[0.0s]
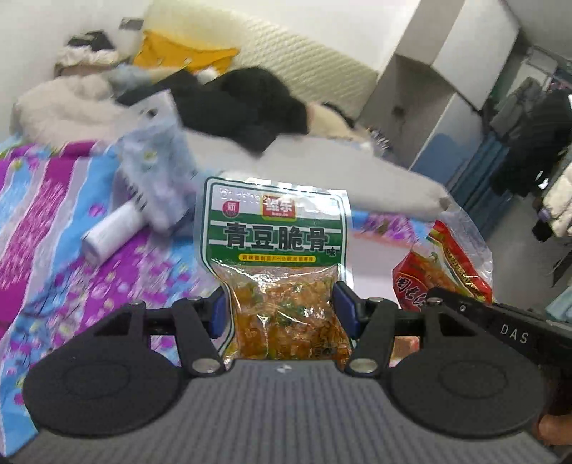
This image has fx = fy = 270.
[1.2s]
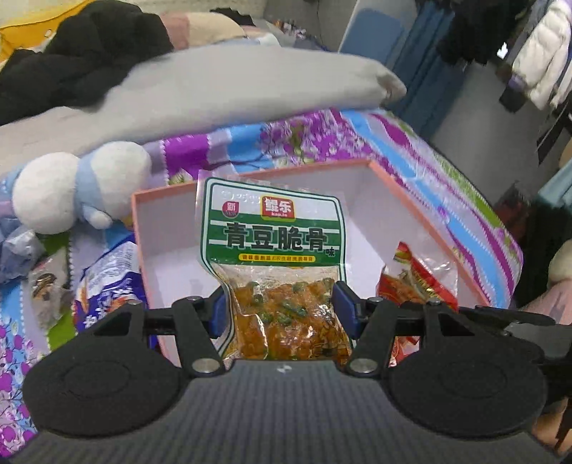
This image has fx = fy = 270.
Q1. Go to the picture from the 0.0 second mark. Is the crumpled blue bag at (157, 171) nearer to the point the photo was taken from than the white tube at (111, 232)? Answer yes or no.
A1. no

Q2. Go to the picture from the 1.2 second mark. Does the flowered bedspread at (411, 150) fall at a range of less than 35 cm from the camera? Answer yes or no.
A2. no

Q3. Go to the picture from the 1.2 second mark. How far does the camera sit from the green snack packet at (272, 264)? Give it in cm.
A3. 15.8 cm

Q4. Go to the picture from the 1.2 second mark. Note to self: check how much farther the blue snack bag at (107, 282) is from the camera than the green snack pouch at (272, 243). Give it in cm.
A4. 7.6 cm

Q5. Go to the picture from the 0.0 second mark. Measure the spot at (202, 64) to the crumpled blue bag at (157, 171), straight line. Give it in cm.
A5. 134.8 cm

